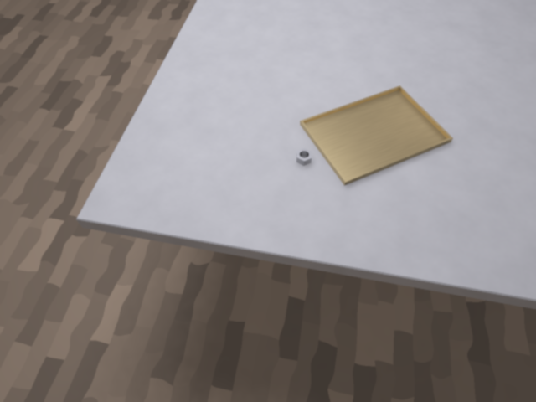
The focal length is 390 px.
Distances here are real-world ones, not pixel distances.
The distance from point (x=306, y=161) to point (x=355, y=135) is 116 millimetres.
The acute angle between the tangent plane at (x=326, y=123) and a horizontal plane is 0 degrees.
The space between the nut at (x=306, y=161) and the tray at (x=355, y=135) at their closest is 19 millimetres.
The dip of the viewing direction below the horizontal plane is 56 degrees.
